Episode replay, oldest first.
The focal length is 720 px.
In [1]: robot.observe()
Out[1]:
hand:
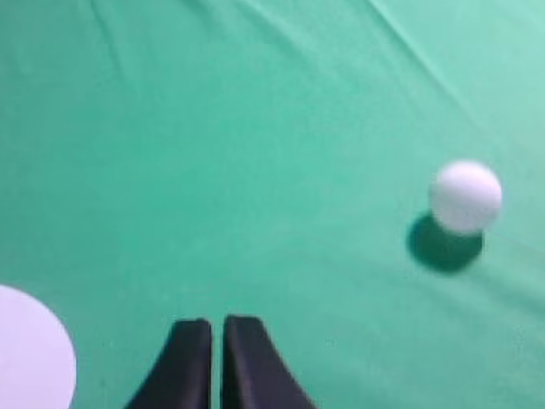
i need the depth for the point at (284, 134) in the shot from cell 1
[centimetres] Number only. 49.9
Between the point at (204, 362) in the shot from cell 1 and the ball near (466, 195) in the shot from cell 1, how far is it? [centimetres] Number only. 33.6
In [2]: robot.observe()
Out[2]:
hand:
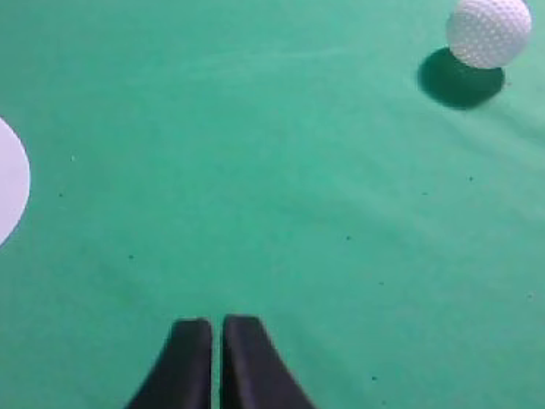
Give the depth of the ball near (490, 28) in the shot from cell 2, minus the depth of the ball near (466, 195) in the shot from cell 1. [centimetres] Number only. -5.5
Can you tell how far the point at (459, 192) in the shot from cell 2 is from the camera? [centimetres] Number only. 33.1
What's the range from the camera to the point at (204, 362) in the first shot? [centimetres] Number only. 9.9
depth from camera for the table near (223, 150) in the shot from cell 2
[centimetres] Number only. 33.3
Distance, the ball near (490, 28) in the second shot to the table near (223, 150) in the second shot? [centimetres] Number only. 14.3
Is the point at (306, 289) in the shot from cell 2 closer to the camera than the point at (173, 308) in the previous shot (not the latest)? Yes
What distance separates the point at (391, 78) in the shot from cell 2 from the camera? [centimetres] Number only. 37.8
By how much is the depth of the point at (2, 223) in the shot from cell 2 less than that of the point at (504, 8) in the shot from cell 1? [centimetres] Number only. 32.6
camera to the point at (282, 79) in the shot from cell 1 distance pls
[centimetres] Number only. 54.1
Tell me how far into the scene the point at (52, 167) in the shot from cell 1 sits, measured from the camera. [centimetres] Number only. 46.7
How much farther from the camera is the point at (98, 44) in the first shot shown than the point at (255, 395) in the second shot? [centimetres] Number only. 47.6
